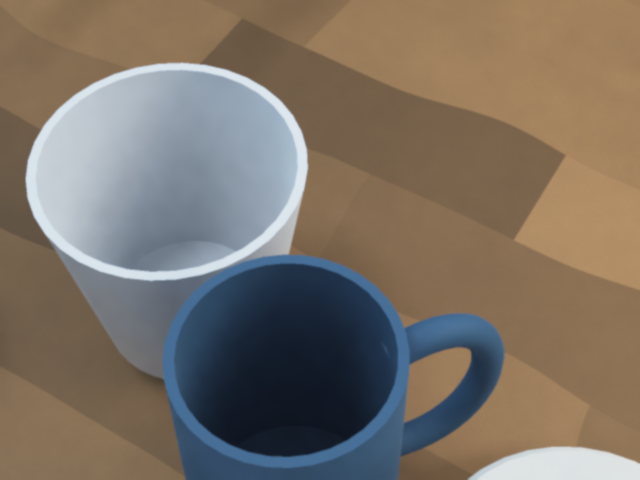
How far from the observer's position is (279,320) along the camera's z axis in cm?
36.9

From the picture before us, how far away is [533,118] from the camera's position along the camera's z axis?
1.676ft

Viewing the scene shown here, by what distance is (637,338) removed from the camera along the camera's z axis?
0.448 metres

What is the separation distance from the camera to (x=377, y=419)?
31.7 cm

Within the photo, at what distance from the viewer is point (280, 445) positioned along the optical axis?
0.419m

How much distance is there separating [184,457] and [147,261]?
0.135 metres

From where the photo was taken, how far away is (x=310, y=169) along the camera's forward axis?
0.495m

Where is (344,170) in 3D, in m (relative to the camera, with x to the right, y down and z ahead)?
(0.010, -0.028, 0.495)

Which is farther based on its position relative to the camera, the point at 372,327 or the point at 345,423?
the point at 345,423

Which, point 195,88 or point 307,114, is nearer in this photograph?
point 195,88

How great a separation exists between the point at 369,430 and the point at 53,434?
15.4 centimetres

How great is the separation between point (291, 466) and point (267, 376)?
0.283 ft

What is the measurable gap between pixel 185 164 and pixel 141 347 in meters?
0.070

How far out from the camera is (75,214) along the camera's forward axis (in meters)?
0.420

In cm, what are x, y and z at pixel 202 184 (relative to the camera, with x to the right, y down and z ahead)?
(-4.2, -2.0, 44.9)

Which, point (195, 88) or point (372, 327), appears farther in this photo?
point (195, 88)

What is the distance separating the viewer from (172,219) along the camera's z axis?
46.1 cm
